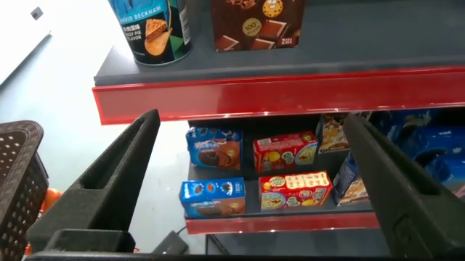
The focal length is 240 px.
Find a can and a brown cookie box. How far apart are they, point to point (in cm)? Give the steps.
Can: pixel (152, 19), depth ≈ 22.3 cm
Brown cookie box: pixel (273, 32), depth ≈ 24.3 cm
Offset in the image plane ≈ 11.8 cm
Depth offset = 24.3 - 22.3 = 2.0 cm
Straight-line distance = √(offset in the image plane² + depth offset²) = √(11.8² + 2.0²) = 12.0 cm
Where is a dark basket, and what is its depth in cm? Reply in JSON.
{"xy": [23, 174], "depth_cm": 25.5}
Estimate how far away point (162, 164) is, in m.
1.27
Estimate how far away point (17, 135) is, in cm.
28.9
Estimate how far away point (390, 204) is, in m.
0.09
